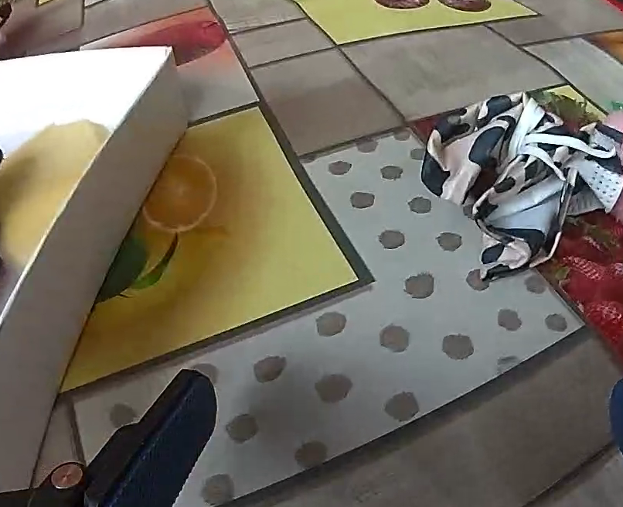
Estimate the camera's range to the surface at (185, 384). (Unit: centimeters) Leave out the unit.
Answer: 10.3
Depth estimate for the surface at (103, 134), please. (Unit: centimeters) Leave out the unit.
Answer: 17.0
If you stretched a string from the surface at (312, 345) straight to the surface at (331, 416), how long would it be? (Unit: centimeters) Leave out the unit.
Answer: 2.3
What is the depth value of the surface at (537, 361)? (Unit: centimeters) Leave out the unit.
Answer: 12.8
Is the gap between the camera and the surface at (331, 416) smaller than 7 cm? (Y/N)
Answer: N
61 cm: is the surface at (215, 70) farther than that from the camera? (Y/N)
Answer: N
